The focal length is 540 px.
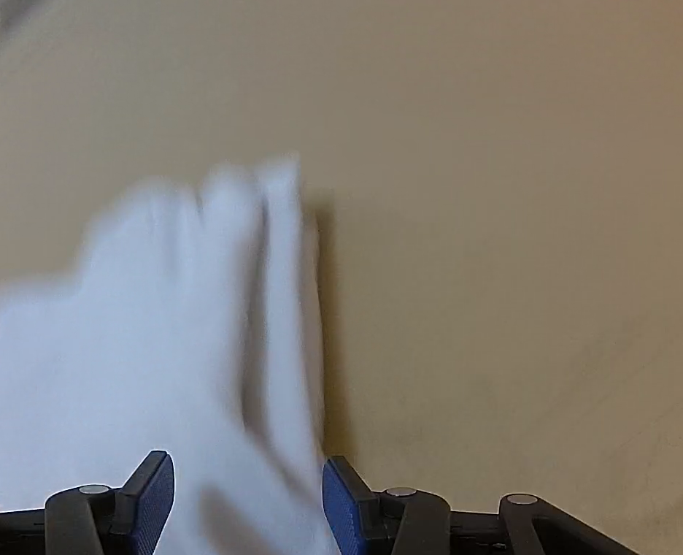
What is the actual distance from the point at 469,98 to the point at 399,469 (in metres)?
0.199

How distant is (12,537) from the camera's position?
0.074 metres

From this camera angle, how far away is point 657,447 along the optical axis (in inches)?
6.36

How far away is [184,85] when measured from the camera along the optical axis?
45.2 cm

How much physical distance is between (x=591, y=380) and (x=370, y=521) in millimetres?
123

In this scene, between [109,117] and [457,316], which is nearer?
[457,316]

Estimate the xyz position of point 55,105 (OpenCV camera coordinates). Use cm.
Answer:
(-35.1, -23.0, 60.8)

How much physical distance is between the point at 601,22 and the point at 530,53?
2.14 inches

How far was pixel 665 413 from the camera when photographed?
0.544 ft

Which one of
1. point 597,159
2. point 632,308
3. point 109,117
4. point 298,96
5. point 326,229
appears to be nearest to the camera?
point 632,308

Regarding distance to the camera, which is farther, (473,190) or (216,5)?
(216,5)

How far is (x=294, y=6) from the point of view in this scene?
1.455 ft

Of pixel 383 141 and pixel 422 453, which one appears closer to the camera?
pixel 422 453

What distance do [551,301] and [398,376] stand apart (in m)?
0.070

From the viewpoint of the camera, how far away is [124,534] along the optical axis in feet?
0.283

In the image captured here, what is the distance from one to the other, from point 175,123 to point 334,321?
25.9cm

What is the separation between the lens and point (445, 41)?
1.067ft

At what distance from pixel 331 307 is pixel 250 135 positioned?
16.2 centimetres

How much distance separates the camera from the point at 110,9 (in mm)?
738

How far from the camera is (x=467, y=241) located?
0.241m

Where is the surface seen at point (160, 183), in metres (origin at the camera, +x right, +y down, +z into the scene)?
(-0.128, -0.070, 0.378)

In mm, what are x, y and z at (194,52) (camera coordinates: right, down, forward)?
(-131, -218, 480)

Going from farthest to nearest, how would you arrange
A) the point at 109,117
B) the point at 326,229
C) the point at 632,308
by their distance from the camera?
the point at 109,117 > the point at 326,229 > the point at 632,308
